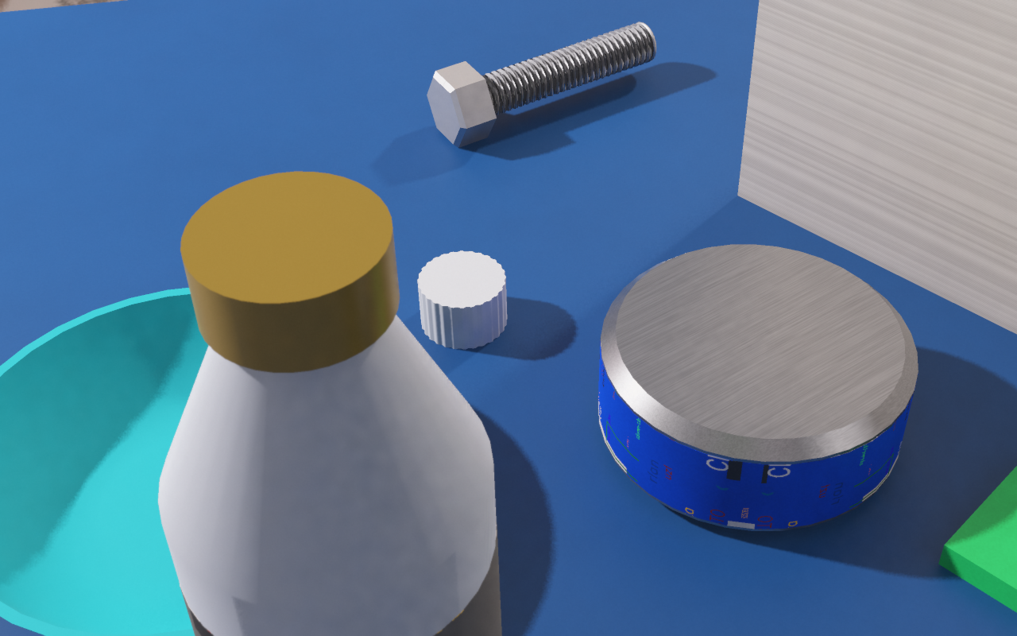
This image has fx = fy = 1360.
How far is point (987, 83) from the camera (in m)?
0.379
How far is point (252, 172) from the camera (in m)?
0.488
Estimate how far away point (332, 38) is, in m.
0.556
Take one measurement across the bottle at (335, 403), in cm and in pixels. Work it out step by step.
True size ≈ 4.6 cm
Edges: (187, 403), (469, 403)
Size in pixels = 469 − 187 = 282 px
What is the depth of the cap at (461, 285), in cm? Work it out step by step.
True size ≈ 3.1 cm
Edges: (460, 251), (464, 349)
Size in pixels = √((464 − 460)² + (349 − 251)²) = 98 px
Depth = focal length × true size / size in pixels = 1360 × 3.1 / 98 = 43.0 cm
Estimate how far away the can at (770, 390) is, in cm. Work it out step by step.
True size ≈ 8.1 cm
Edges: (599, 356), (906, 418)
Size in pixels = √((906 − 599)² + (418 − 356)²) = 313 px
Depth = focal length × true size / size in pixels = 1360 × 8.1 / 313 = 35.2 cm
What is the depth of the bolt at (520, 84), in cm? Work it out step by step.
True size ≈ 9.1 cm
Edges: (432, 114), (655, 39)
Size in pixels = √((655 − 432)² + (114 − 39)²) = 235 px
Depth = focal length × true size / size in pixels = 1360 × 9.1 / 235 = 52.7 cm
